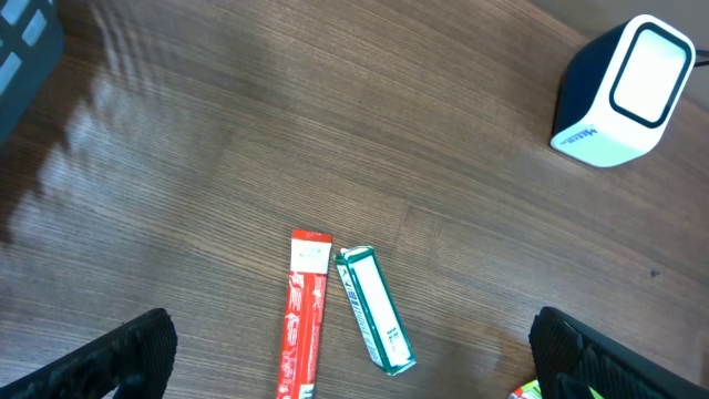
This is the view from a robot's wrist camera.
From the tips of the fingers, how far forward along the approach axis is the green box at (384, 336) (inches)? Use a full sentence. To be level with the green box at (384, 336), the gripper must still advance 4.9 inches.
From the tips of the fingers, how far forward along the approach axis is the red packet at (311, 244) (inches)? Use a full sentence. To be level with the red packet at (311, 244), the gripper must still advance 6.8 inches.
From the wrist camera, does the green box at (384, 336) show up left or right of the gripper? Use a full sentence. To grasp the green box at (384, 336), the jaws have to slide right.
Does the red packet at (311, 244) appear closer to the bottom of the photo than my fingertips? No.
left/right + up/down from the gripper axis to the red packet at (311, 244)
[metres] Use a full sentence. In the end effector's frame, pointing the fingers straight at the red packet at (311, 244) calls for a shift of 0.034 metres to the left and 0.087 metres down.
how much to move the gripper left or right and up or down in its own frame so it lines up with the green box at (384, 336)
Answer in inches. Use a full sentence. Aligning the claw with the green box at (384, 336) in gripper coordinates takes 0.9 inches to the right and 5.4 inches down.
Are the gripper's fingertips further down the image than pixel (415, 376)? No.
